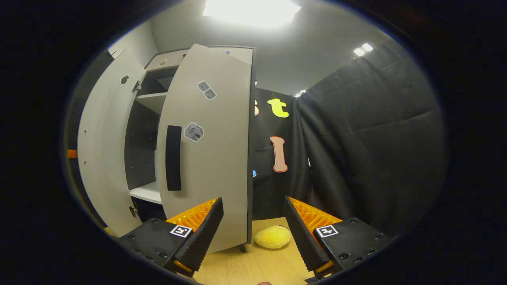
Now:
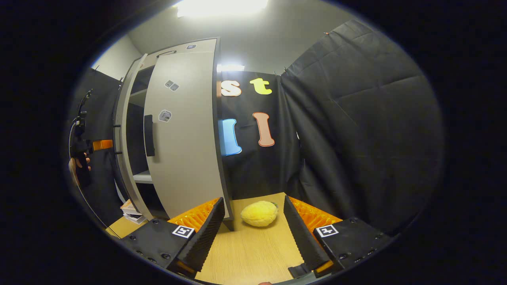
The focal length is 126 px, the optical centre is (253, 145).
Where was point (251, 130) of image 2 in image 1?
[267, 154]
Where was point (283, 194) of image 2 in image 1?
hidden
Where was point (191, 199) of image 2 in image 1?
hidden
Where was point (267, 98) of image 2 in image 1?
[284, 121]
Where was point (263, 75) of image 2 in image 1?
[280, 95]
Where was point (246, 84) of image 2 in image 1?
[264, 103]
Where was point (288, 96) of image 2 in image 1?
[303, 121]
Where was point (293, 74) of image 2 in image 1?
[312, 98]
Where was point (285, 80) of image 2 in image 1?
[302, 104]
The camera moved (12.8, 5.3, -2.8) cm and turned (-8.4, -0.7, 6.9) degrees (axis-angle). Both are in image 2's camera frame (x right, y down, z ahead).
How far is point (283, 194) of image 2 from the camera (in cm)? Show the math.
Same point in image 1: hidden, so can't triangulate
Estimated depth ≈ 94.1 cm
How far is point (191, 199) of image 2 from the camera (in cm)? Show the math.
Same point in image 1: hidden, so can't triangulate
Estimated depth ≈ 39.8 cm
